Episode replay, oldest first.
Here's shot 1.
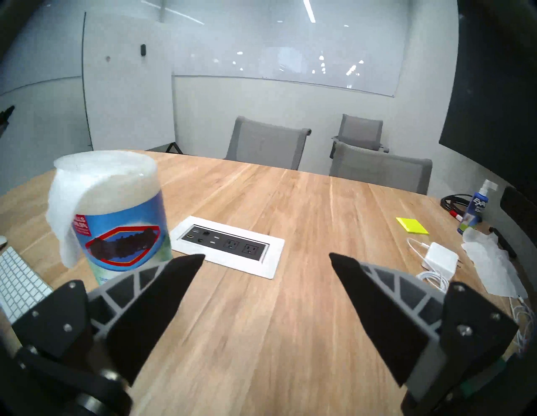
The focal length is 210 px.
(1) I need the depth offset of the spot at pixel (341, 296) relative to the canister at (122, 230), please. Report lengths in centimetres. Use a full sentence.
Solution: Relative to the camera, the spot at pixel (341, 296) is deeper than the canister at (122, 230) by 15.4 cm.
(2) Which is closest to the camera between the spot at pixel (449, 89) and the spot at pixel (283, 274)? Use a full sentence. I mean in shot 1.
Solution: Between the spot at pixel (449, 89) and the spot at pixel (283, 274), the lens is nearest to the spot at pixel (283, 274).
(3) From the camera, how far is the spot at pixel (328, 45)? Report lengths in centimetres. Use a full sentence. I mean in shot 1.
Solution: The distance between the camera and the spot at pixel (328, 45) comes out to 197.7 cm.
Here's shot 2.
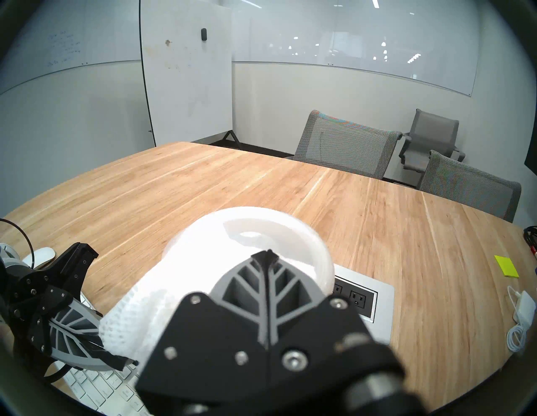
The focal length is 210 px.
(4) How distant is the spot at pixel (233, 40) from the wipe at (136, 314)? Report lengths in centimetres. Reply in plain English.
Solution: Straight-line distance, the wipe at (136, 314) to the spot at pixel (233, 40): 320.1 cm.
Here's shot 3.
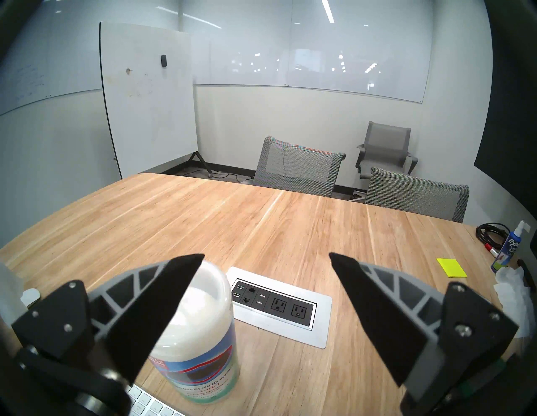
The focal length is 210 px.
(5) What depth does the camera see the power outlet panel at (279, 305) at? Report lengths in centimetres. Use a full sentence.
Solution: The range from the camera to the power outlet panel at (279, 305) is 41.1 cm.
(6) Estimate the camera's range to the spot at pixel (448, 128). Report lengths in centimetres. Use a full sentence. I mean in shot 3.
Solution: The spot at pixel (448, 128) sits 129.2 cm from the camera.
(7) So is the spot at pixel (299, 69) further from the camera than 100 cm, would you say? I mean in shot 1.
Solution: yes
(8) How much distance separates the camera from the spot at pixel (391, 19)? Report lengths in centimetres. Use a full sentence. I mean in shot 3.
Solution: Looking through the camera, the spot at pixel (391, 19) is about 159.4 cm away.
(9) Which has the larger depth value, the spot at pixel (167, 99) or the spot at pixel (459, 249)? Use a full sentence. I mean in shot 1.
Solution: Of the spot at pixel (167, 99) and the spot at pixel (459, 249), the one farther from the camera is the spot at pixel (167, 99).
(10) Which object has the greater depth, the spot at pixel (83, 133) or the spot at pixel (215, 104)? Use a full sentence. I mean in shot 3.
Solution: In terms of distance to the camera, between the spot at pixel (83, 133) and the spot at pixel (215, 104) the larger belongs to the spot at pixel (215, 104).
